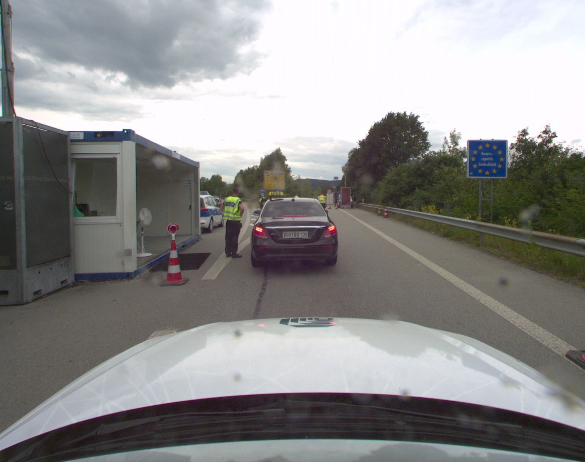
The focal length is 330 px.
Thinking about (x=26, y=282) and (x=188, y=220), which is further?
(x=188, y=220)

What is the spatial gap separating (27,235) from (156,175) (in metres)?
7.30

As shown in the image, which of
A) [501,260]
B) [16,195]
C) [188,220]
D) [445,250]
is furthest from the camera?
[188,220]

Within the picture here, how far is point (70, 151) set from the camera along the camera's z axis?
236 inches

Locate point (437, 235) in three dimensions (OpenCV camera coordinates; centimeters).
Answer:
(552, 13, 1240)

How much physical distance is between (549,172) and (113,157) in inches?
541

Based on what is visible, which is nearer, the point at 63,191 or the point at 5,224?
the point at 5,224

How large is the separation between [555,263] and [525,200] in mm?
6618

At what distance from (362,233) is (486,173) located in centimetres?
537

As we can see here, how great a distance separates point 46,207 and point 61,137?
135cm

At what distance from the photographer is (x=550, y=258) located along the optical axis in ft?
21.8

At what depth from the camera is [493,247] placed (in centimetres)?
926

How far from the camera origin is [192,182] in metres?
12.1

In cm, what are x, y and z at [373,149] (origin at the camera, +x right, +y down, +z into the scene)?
(1041, -1033, 4076)

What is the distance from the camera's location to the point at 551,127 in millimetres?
12277

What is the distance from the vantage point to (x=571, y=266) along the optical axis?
6.13 m

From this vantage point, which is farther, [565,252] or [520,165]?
[520,165]

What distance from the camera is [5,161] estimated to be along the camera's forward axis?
189 inches

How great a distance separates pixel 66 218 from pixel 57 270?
0.90 m

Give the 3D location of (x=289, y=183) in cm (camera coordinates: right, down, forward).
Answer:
(-40, -936, 6373)

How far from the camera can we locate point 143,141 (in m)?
6.70

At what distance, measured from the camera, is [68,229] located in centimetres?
616

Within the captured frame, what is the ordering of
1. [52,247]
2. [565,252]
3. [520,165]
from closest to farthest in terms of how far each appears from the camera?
[52,247], [565,252], [520,165]
